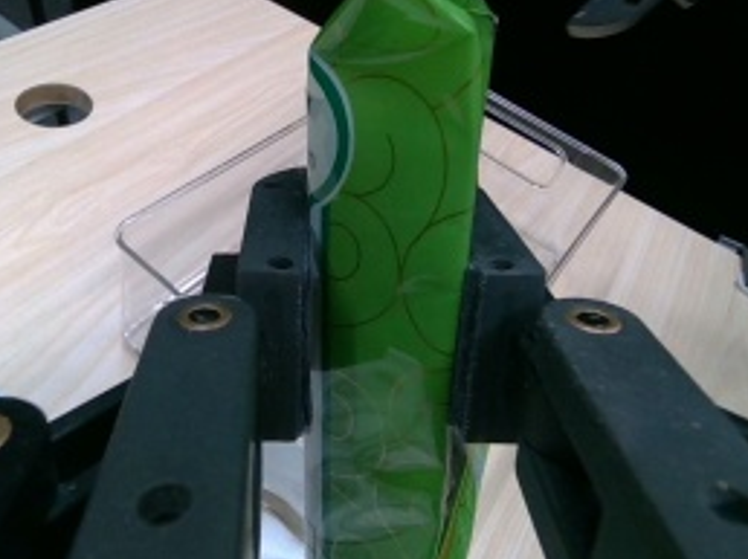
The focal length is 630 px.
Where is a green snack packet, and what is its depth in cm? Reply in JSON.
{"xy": [401, 53], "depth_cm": 7.5}
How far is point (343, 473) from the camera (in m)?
0.095
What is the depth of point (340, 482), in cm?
9.6
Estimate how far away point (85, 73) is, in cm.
46.0
